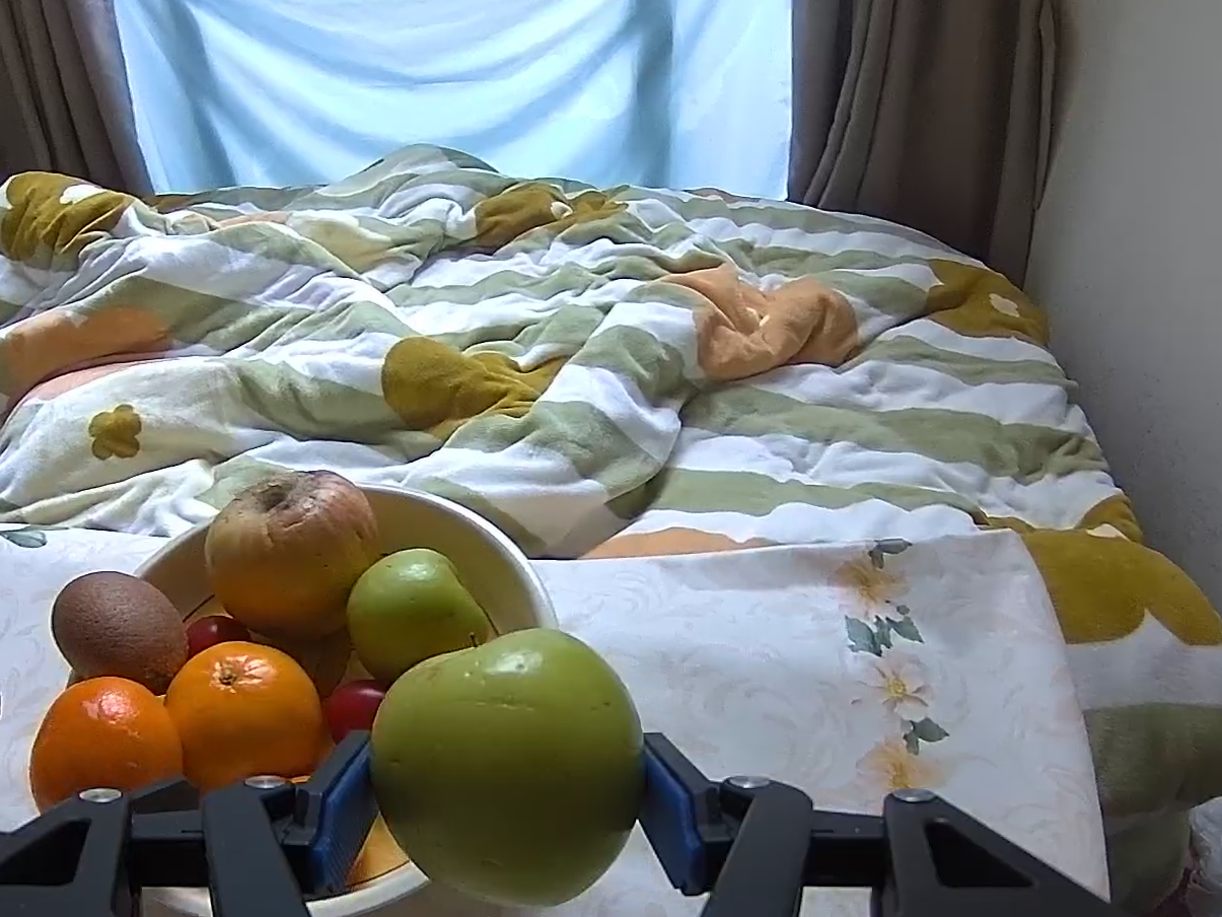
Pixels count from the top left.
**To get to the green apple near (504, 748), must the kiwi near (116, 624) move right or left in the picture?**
right

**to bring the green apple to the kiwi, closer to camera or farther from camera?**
farther

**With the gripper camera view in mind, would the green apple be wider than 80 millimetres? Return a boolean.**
false

